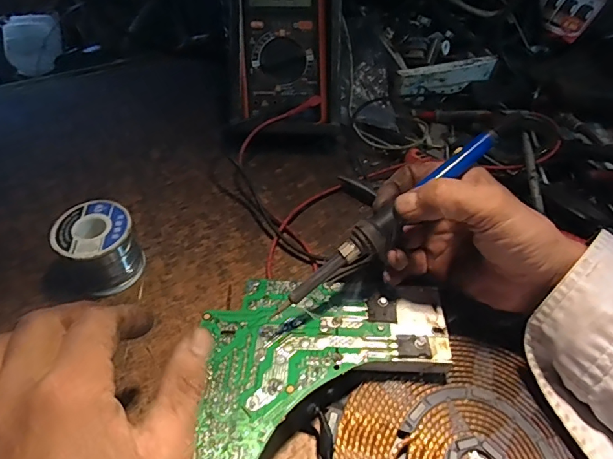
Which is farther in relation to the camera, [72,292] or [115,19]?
[115,19]

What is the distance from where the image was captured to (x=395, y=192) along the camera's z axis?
0.310 metres

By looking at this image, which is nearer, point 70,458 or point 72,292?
point 70,458

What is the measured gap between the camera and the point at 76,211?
341mm

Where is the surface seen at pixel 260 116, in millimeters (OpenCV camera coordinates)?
(-45, -114, 447)

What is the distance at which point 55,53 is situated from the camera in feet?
5.644

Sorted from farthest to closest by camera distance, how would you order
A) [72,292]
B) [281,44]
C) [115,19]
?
1. [115,19]
2. [281,44]
3. [72,292]

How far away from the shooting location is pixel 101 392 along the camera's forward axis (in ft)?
0.665

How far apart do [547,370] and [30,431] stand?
0.942 ft

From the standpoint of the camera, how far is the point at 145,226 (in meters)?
0.399

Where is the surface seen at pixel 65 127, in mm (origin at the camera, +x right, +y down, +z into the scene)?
(-246, -106, 470)

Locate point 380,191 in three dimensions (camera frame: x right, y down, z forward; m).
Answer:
(0.052, -0.027, 0.313)

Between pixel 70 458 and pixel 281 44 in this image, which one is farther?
pixel 281 44

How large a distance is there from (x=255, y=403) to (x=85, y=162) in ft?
0.975

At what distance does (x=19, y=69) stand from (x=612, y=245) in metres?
1.990

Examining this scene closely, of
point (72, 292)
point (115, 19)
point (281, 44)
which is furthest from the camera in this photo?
point (115, 19)

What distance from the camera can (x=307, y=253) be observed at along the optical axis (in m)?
0.384

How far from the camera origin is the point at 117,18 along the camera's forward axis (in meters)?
1.722

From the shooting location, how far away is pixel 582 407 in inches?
11.24

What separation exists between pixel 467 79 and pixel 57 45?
1.731 metres

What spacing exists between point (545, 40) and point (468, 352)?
487mm

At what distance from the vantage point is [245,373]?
0.289 metres

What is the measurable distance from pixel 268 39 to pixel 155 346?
295 millimetres
